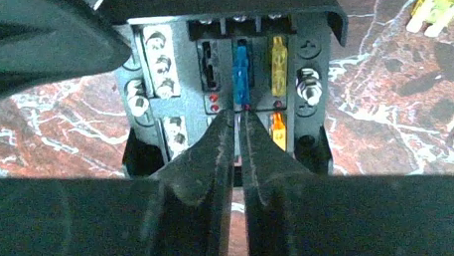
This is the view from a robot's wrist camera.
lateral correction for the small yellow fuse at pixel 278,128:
right
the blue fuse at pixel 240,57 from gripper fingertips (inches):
1
